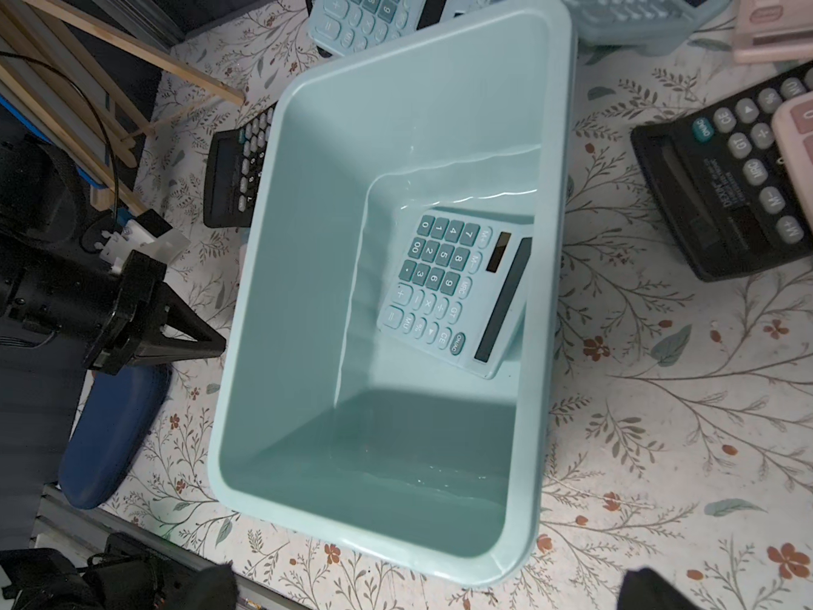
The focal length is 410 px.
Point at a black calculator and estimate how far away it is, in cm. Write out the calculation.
Pixel: (710, 157)
Endpoints: (742, 91), (805, 256)
Size in pixels = sqrt((805 - 742)**2 + (256 - 91)**2) = 177 px
Actual size ~ 12.2 cm
Depth = focal length * actual size / size in pixels = 410 * 12.2 / 177 = 28.3 cm
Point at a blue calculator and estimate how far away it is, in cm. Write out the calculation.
Pixel: (455, 296)
Endpoints: (436, 356), (480, 217)
Size in pixels = sqrt((480 - 436)**2 + (356 - 217)**2) = 146 px
Actual size ~ 11.8 cm
Depth = focal length * actual size / size in pixels = 410 * 11.8 / 146 = 33.1 cm
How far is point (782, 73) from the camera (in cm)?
28.6
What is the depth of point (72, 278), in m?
0.312
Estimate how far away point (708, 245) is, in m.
0.263
